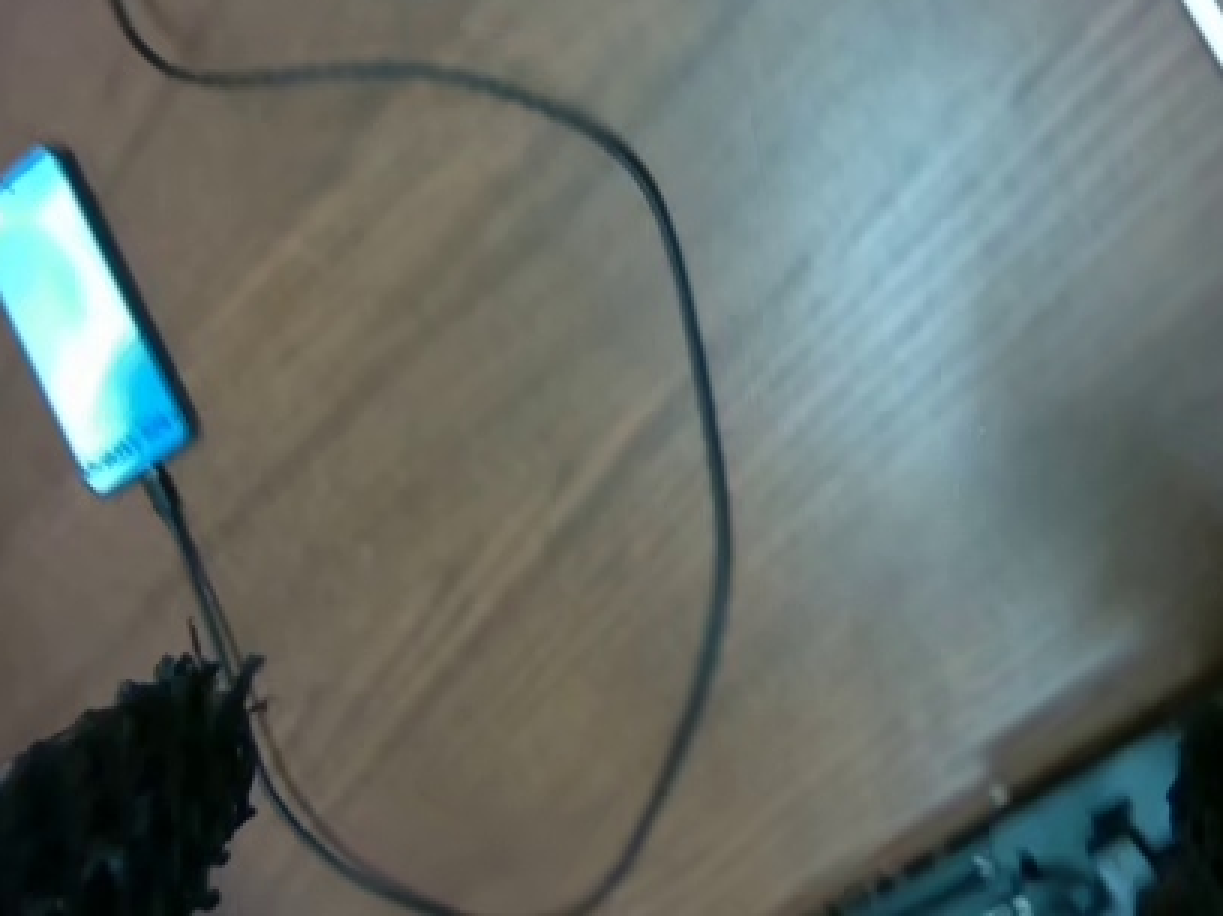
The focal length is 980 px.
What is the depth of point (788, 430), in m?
0.373
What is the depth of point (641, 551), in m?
0.398
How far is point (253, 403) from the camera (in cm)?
44.9
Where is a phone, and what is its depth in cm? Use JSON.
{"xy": [37, 226], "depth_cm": 46.5}
